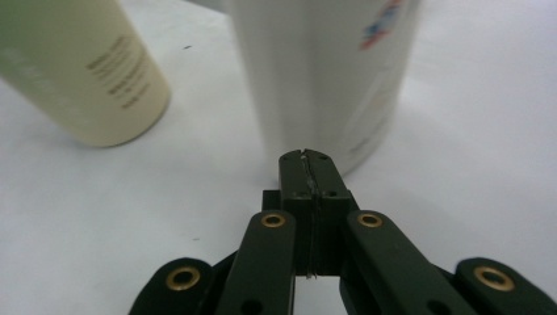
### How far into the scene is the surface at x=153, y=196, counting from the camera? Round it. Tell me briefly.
Along the camera's viewing axis, the surface at x=153, y=196 is 17cm out.

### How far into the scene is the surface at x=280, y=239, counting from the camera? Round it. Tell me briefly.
Along the camera's viewing axis, the surface at x=280, y=239 is 7cm out.

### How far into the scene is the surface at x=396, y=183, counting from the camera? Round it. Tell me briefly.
Along the camera's viewing axis, the surface at x=396, y=183 is 16cm out.

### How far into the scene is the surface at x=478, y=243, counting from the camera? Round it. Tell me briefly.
Along the camera's viewing axis, the surface at x=478, y=243 is 14cm out.

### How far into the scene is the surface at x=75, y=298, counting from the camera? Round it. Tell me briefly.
Along the camera's viewing axis, the surface at x=75, y=298 is 15cm out.

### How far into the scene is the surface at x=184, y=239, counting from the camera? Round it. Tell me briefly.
Along the camera's viewing axis, the surface at x=184, y=239 is 16cm out.

